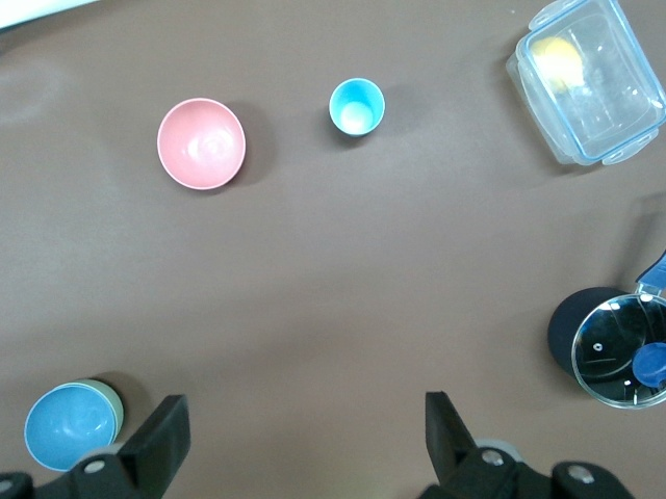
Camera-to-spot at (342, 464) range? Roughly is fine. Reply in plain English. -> Its depth is about 705 mm.
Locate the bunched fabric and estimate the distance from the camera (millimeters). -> I can't find the bunched fabric in this picture.
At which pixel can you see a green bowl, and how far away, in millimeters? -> (111, 398), 666 mm
